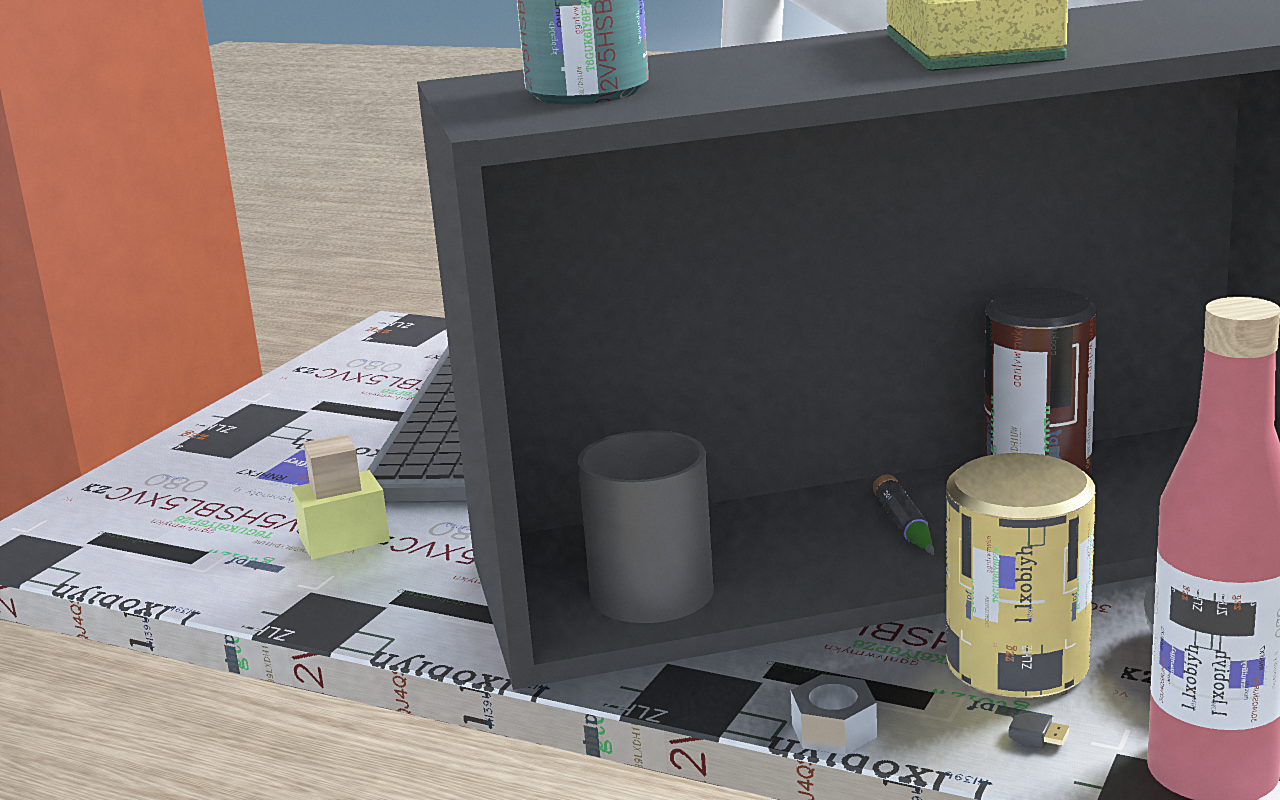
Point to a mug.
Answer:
(646, 525)

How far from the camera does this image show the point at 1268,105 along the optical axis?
1.043m

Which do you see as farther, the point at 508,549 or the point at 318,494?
the point at 318,494

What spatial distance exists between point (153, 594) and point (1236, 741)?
0.639 meters

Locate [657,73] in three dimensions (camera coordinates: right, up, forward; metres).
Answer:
(0.010, 0.179, 0.934)

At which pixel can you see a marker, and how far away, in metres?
(903,512), 1.026 metres

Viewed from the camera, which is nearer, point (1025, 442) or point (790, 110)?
point (790, 110)

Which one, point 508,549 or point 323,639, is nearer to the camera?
point 508,549

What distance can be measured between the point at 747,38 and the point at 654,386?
0.920 feet

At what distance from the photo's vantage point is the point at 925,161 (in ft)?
3.420

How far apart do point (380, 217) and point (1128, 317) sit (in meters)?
3.251

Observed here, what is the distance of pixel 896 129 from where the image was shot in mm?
1031

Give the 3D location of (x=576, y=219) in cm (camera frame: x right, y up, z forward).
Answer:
(-3.8, 10.7, 100.6)

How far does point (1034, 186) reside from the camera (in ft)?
3.493

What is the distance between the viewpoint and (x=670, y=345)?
41.26 inches

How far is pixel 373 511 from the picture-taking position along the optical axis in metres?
1.091

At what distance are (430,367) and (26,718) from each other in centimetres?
101.7

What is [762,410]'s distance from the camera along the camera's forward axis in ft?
3.535

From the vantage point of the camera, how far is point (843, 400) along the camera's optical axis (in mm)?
1088
